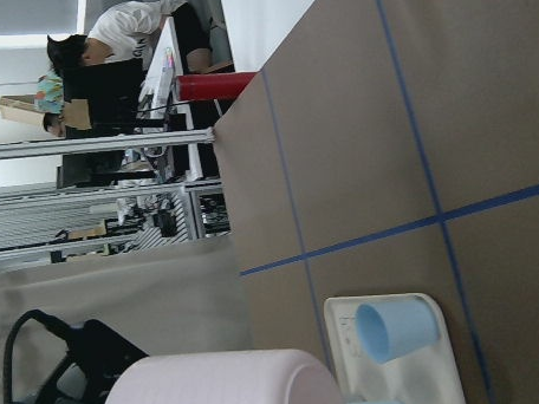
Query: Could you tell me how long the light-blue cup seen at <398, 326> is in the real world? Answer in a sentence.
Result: I make the light-blue cup seen at <398, 326> about 100 millimetres.
